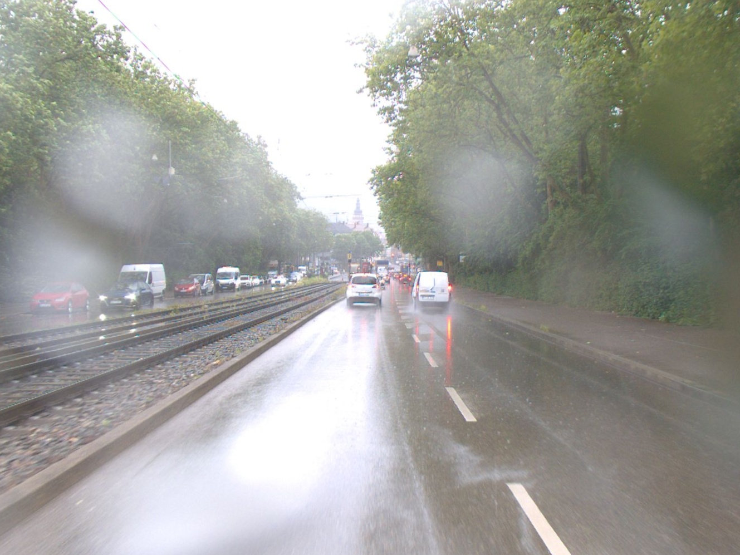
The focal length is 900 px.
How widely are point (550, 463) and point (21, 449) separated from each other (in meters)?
4.36

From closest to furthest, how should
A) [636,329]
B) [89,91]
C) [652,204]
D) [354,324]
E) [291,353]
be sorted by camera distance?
[291,353]
[636,329]
[652,204]
[354,324]
[89,91]

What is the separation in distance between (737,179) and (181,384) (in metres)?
13.3

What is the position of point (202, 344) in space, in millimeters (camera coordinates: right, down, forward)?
(-3438, 1316, 18631)

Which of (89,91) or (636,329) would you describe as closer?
(636,329)

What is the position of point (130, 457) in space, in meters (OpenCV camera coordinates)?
(-2.01, 1.44, 7.61)

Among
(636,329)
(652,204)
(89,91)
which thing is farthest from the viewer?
(89,91)

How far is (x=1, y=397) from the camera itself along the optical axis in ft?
36.5

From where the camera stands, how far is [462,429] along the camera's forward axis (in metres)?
8.99

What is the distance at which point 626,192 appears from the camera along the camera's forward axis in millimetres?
35169

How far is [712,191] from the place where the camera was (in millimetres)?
21521

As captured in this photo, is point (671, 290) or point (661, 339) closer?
point (661, 339)

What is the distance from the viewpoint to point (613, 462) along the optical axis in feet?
24.3

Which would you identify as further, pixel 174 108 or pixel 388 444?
pixel 174 108

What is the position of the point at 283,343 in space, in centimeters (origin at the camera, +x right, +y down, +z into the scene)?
(-185, 135, 1939)

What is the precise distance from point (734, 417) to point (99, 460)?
7237mm

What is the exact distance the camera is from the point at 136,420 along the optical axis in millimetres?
8659

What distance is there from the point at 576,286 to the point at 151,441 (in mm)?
33388

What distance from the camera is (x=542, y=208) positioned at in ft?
160

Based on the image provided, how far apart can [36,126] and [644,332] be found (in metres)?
27.8

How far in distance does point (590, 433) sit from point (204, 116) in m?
70.8

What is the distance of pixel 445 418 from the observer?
9.70 m

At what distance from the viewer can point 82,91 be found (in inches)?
1999
